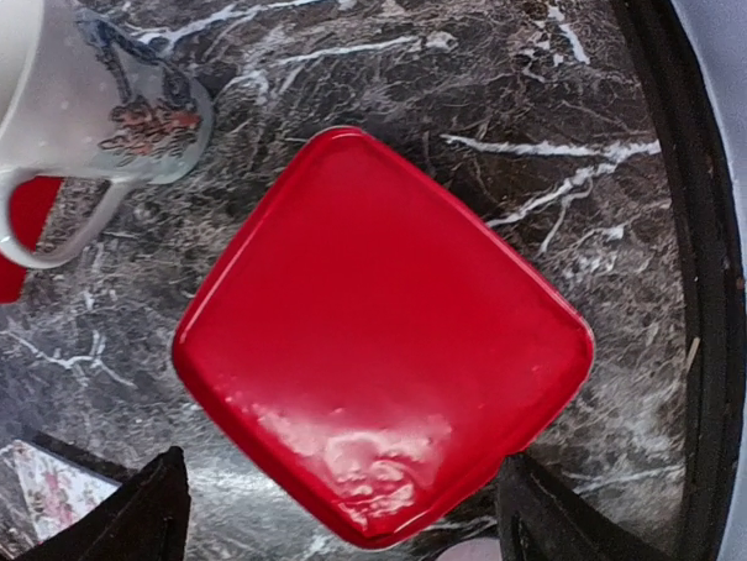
1. From fingertips to the mug at (62, 97), what's the distance?
A) 17 centimeters B) 24 centimeters
A)
2. Tell me how far into the scene the red lid at (369, 341) sits, measured from the camera.
A) 3 centimeters B) 22 centimeters C) 6 centimeters D) 11 centimeters
B)
3. Left or right: where is the red lid at (369, 341) relative to the jaws?
A) right B) left
A)
